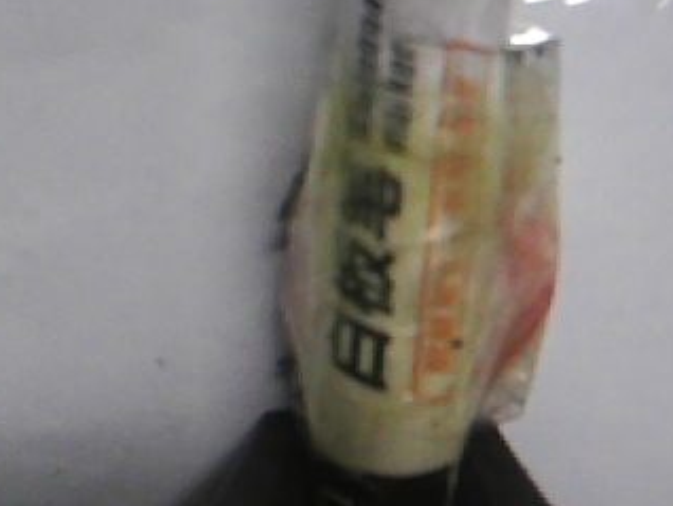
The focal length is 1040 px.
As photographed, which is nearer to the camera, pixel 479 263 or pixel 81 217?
pixel 479 263

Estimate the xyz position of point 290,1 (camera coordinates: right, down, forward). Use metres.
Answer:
(-0.005, -0.027, 0.110)

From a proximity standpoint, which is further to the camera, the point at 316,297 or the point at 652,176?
the point at 652,176

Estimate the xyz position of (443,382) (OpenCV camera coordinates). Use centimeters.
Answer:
(1.0, 1.2, 9.5)

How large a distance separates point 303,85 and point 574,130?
0.03 metres

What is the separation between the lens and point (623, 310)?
0.12m

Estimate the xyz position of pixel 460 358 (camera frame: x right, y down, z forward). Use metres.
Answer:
(0.011, 0.010, 0.095)

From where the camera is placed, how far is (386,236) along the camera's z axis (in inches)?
3.58

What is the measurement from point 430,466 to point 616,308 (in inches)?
1.53

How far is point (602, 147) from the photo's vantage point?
4.66 inches

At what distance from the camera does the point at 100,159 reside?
0.11 m

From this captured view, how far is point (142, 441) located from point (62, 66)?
0.143 feet

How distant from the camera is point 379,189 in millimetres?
90

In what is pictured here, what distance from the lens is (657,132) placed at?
0.389 ft

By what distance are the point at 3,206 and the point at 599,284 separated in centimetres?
6.8

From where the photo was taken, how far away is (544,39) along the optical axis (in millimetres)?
113

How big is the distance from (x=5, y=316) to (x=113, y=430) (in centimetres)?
1.8

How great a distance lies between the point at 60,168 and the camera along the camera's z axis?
11.3cm

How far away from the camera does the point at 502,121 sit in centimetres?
9.4

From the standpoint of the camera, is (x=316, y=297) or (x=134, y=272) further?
(x=134, y=272)

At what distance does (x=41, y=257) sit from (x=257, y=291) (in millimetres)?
24
